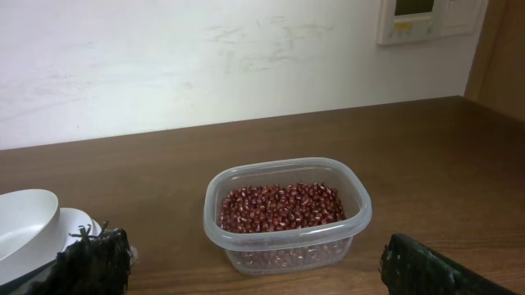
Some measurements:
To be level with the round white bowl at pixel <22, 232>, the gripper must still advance 6.1 in.
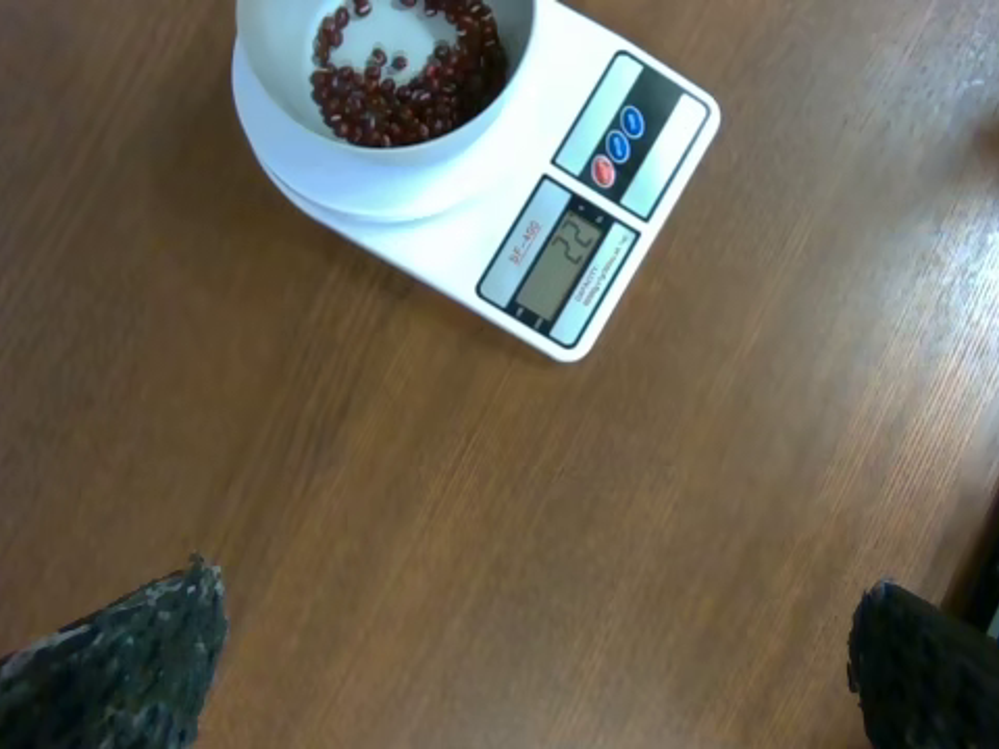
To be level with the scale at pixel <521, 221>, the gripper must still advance 10.0 in.
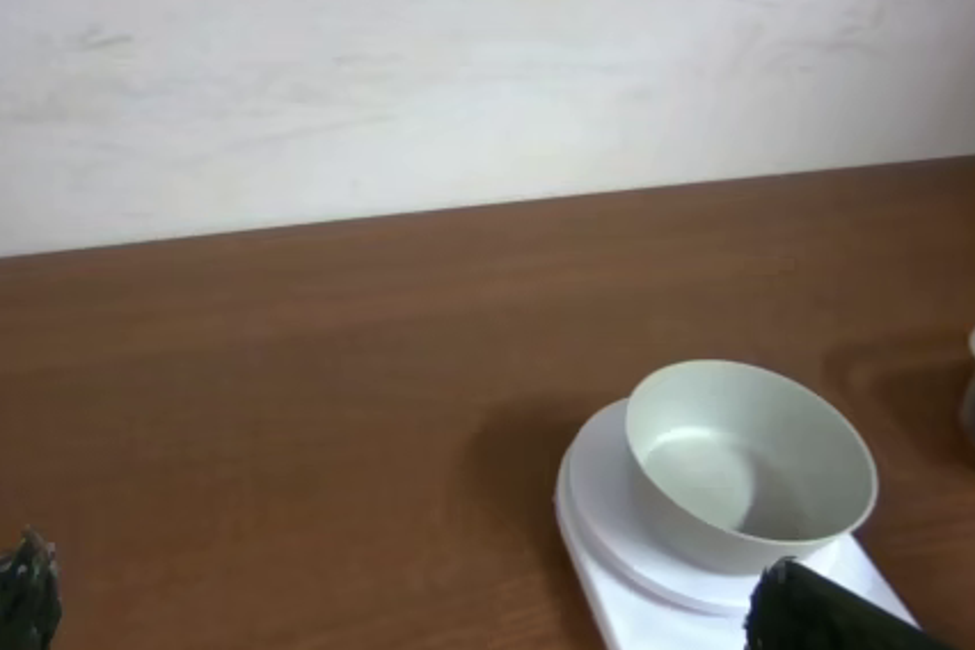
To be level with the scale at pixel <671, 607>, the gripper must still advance 7.8 in.
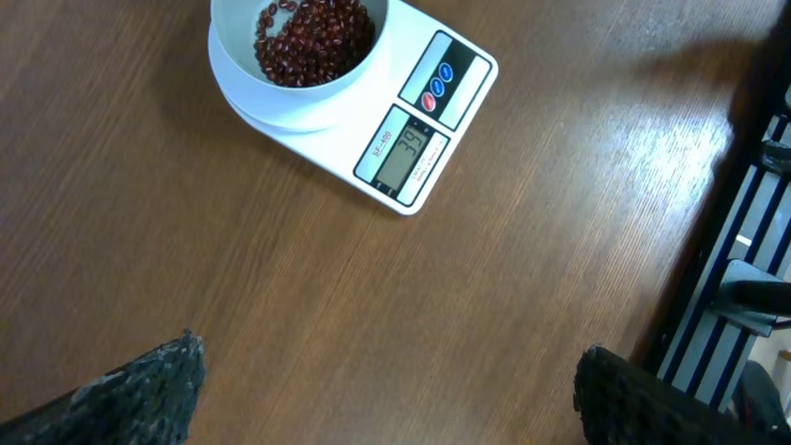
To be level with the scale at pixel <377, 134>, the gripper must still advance 10.0 in.
